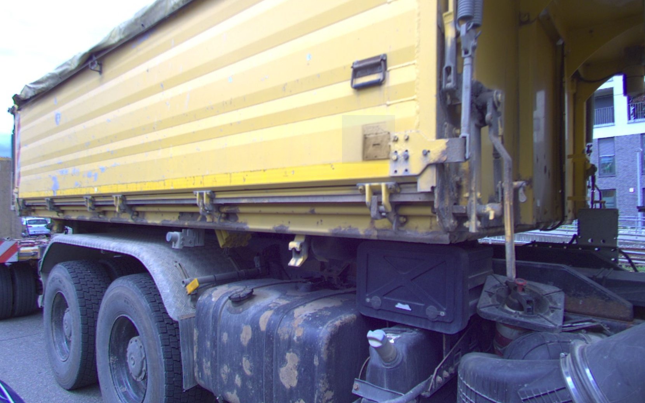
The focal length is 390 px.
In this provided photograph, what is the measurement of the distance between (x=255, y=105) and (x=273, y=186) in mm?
504

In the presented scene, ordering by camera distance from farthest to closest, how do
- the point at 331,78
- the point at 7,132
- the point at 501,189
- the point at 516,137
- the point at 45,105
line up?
the point at 7,132, the point at 45,105, the point at 331,78, the point at 516,137, the point at 501,189

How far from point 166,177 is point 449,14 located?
1553mm

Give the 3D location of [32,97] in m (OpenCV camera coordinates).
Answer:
(-2.76, -0.96, 3.66)

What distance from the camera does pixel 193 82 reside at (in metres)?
1.59

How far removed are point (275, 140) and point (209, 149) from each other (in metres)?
0.34

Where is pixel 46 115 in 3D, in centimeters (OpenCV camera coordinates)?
(-241, -73, 335)

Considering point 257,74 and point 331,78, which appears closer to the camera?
point 331,78

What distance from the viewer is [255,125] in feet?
6.09

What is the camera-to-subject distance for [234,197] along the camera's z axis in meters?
1.58

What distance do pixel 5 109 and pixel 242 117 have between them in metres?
3.81

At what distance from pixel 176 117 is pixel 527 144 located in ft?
4.52

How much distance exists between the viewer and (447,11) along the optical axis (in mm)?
1048

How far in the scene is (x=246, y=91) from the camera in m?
1.80

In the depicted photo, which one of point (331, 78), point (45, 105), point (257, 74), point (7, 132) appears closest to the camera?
point (331, 78)

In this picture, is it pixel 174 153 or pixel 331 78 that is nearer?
pixel 331 78

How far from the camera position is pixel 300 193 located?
1456 mm

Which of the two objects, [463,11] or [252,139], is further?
[252,139]

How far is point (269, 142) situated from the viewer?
1875 mm

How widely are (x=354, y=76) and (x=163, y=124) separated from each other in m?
0.92

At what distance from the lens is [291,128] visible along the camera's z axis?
5.98 feet

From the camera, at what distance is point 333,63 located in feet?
4.45

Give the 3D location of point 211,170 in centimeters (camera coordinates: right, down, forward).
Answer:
(-55, -15, 193)
